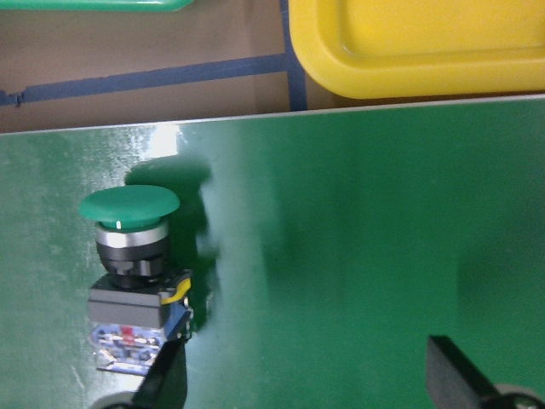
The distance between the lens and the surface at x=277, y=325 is 180 mm.
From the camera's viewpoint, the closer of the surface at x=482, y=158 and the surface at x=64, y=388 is the surface at x=482, y=158.
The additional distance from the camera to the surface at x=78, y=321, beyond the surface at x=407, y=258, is 31 mm.
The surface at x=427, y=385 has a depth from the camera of 145 mm.
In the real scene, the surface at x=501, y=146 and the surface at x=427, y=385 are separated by 95 mm, point to point.
